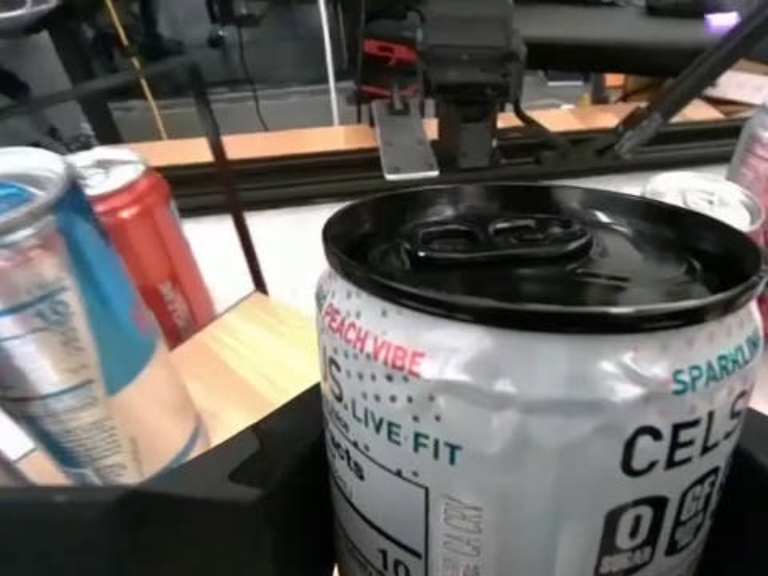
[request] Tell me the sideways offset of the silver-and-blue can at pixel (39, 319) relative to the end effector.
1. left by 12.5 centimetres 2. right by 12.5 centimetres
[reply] 1
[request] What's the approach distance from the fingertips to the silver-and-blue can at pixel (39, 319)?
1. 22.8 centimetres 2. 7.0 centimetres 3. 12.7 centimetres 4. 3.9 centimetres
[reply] 4
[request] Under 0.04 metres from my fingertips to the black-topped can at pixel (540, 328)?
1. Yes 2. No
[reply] 2
